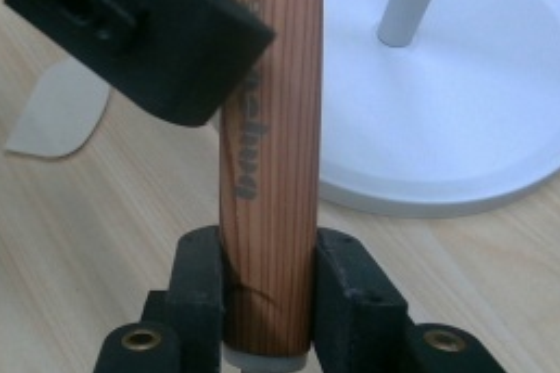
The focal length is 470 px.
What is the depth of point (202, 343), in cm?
7.2
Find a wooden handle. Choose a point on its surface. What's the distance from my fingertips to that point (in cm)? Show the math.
Where the fingertips would meet: pixel (260, 263), depth ≈ 11.2 cm
Wooden handle: pixel (270, 118), depth ≈ 8.3 cm
Forward = object depth - fingertip depth = 8.3 - 11.2 = -2.9 cm
Right of the fingertips ≈ -0.1 cm
Down from the fingertips ≈ -2.7 cm
Total distance = sqrt(forward^2 + right^2 + down^2) = sqrt((-2.9)^2 + (-0.1)^2 + (-2.7)^2) = 4.0 cm
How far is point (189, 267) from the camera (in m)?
0.082
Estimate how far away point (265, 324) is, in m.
0.088
